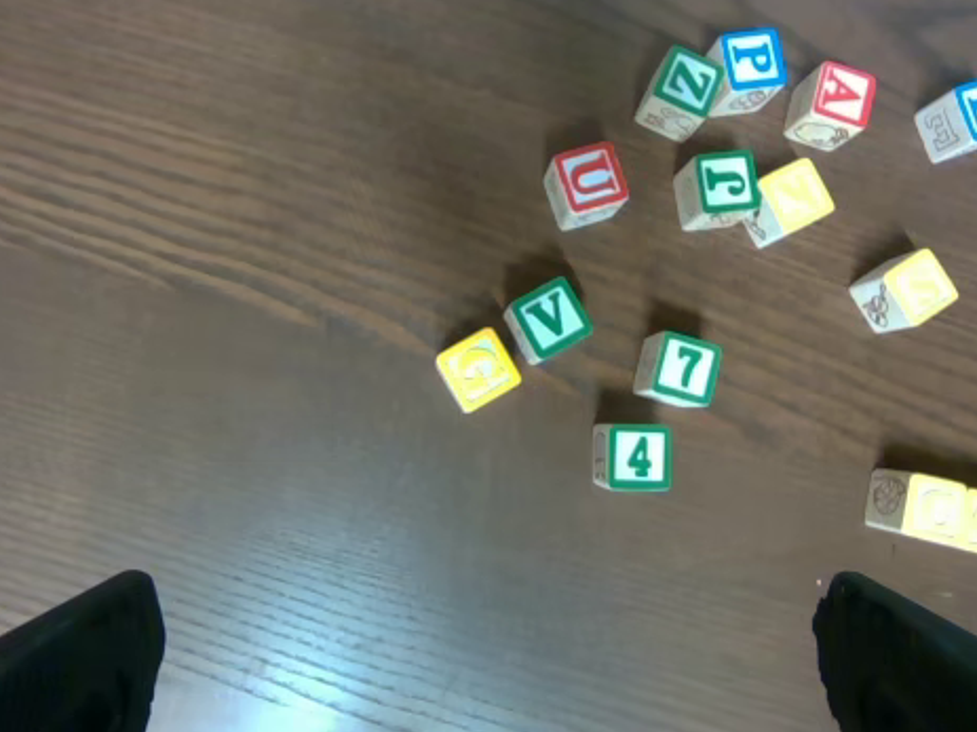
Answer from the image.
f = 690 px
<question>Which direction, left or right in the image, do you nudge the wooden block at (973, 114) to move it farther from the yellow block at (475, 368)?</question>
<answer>Right</answer>
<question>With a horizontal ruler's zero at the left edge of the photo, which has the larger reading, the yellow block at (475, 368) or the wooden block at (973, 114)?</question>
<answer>The wooden block</answer>
